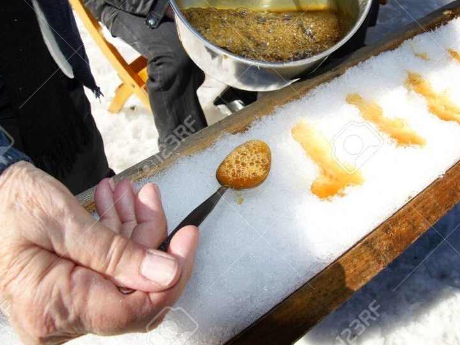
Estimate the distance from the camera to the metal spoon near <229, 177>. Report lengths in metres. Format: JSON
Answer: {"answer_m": 0.36}
